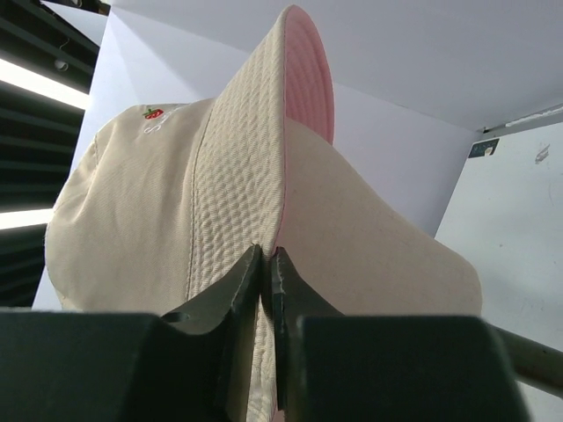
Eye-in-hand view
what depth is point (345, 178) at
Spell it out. Nineteen centimetres
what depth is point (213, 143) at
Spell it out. Sixteen centimetres
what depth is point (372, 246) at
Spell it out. Nineteen centimetres
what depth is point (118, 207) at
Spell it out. Eighteen centimetres
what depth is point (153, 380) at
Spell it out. Four centimetres
